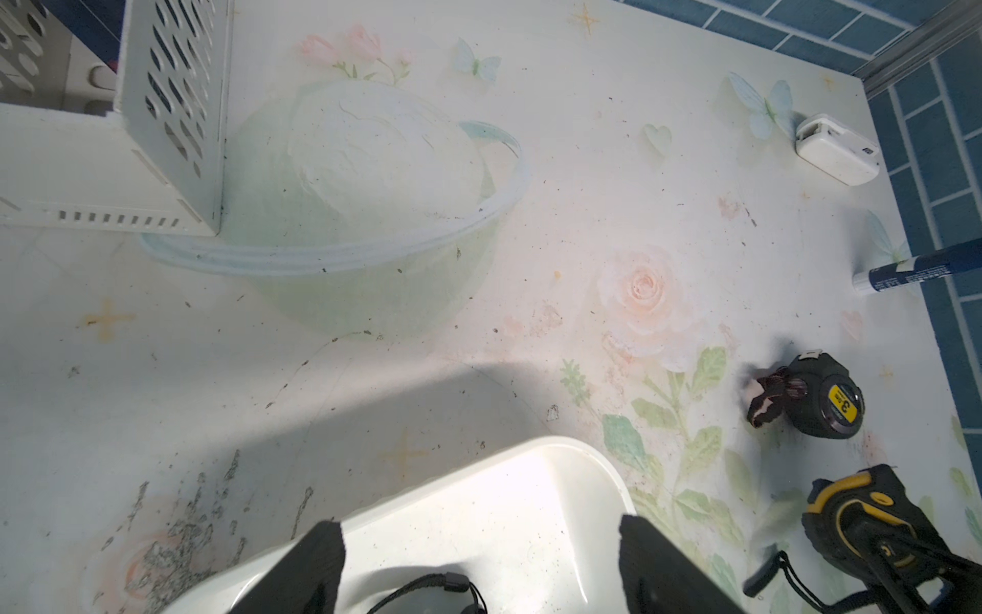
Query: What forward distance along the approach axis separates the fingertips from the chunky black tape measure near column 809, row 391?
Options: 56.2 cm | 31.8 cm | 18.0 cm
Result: 18.0 cm
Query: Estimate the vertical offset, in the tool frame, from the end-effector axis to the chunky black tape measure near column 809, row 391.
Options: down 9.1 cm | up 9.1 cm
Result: down 9.1 cm
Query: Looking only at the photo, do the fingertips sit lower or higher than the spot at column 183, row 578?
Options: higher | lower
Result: higher
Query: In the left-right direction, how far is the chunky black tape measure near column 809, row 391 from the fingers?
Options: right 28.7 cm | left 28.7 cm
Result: right 28.7 cm
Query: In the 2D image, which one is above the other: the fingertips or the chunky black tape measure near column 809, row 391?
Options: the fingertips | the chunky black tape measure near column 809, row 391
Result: the chunky black tape measure near column 809, row 391
